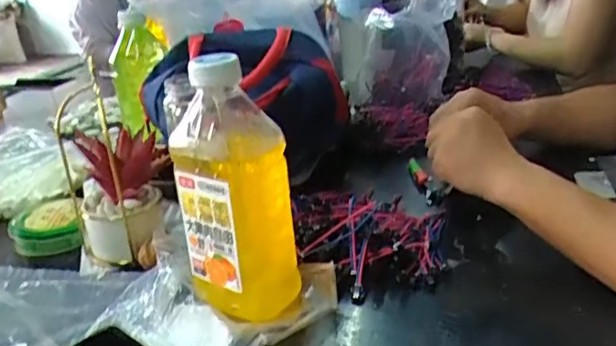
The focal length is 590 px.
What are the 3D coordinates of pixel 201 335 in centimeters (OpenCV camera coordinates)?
(-8.8, 13.5, 48.8)

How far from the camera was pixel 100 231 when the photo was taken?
2.045 ft

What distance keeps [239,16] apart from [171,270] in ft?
1.320

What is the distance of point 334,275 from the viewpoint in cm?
52.8

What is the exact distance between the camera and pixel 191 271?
1.761ft

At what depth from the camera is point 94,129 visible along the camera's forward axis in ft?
3.891

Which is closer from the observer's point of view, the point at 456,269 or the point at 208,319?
the point at 208,319

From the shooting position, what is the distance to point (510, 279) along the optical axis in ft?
1.754

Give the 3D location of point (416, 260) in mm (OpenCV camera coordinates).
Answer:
(104, 84, 563)

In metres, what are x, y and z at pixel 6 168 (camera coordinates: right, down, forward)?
(-0.407, -0.006, 0.793)

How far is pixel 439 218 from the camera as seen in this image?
0.659 meters

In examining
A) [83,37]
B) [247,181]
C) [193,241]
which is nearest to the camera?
[247,181]

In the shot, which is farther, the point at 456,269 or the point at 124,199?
the point at 124,199

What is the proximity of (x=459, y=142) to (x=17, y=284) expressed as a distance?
0.477 metres

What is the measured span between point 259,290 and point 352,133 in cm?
33.1

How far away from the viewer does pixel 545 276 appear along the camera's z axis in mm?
528

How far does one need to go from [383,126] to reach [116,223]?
16.54 inches

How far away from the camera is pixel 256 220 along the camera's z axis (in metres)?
0.489

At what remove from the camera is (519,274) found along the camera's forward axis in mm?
537

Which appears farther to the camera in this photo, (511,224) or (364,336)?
(511,224)

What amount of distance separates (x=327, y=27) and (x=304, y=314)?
0.809 m

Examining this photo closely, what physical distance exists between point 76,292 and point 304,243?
226 millimetres

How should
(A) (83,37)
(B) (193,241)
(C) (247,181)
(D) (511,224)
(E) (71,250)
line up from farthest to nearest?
(A) (83,37), (E) (71,250), (D) (511,224), (B) (193,241), (C) (247,181)
